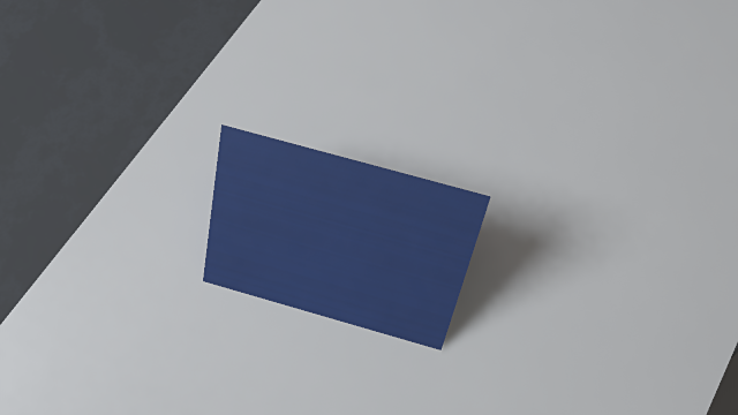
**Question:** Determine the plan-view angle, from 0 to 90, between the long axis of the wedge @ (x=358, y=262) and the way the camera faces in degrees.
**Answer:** 75

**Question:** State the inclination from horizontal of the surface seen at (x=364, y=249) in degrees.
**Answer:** 41

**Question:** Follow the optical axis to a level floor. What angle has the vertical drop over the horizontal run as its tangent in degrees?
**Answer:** 72

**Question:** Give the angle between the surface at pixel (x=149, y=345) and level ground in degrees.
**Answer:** 0

